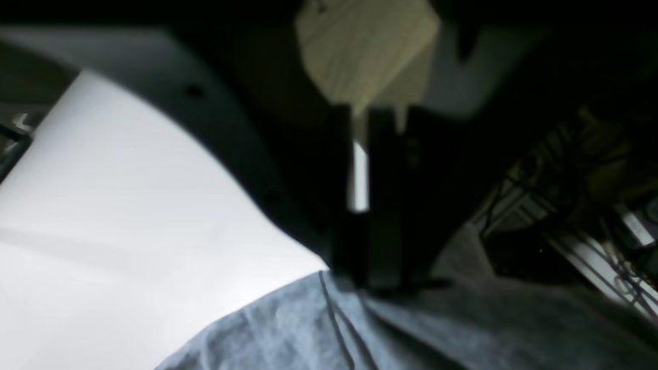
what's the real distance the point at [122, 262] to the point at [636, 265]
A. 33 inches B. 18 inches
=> A.
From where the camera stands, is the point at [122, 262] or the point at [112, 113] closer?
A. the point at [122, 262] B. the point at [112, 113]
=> A.
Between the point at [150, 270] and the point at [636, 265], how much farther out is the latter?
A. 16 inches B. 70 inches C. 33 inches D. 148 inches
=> A.
